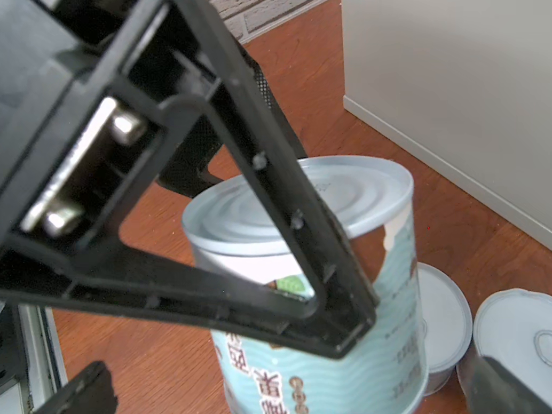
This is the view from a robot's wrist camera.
the pale blue can located at x=343, y=392 lateral position vs fingertips (inches; count right as positive) ... 0.6
the pale blue can located at x=343, y=392 vertical alignment error from the gripper axis, hand camera (inches; positive means up) ... -0.1
